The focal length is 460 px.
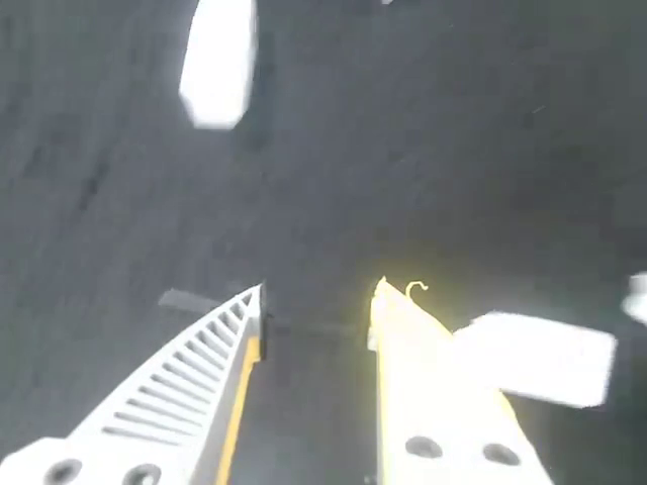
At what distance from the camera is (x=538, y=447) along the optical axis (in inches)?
7.69

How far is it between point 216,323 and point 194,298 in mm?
101

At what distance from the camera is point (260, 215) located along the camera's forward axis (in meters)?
0.207

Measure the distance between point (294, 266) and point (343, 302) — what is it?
0.088ft

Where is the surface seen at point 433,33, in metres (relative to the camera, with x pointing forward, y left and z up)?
(0.218, -0.057, 0.095)

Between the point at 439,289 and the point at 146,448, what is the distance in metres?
0.156

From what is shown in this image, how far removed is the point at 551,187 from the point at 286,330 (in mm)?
136

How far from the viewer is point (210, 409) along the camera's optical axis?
82mm

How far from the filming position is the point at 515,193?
0.688ft

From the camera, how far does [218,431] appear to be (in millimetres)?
83

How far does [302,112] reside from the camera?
8.37 inches

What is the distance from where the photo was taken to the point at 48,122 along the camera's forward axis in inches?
8.20

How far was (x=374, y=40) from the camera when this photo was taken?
21.7 centimetres

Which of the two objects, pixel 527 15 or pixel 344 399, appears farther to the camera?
pixel 527 15

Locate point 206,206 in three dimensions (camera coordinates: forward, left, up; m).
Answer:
(0.206, 0.047, 0.013)

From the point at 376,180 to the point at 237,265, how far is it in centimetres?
7.4

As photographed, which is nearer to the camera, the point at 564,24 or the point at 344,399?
the point at 344,399

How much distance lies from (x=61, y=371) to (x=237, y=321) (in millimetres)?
133

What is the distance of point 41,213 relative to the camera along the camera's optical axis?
0.204 metres

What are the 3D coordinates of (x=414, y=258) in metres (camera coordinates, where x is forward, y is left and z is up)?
(0.206, -0.046, -0.010)
